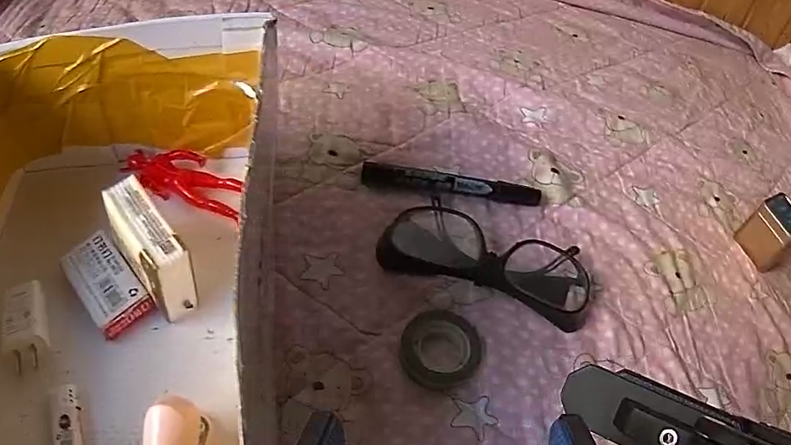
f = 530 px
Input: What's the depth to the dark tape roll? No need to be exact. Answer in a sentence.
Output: The range from the camera to the dark tape roll is 31 cm.
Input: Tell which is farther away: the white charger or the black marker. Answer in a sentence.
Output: Of the white charger and the black marker, the one sitting further away is the black marker.
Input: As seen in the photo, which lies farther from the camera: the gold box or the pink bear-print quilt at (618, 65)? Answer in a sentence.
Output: Ranking the gold box and the pink bear-print quilt by depth, the farther comes out as the pink bear-print quilt.
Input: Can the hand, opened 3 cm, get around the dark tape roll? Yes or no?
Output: No
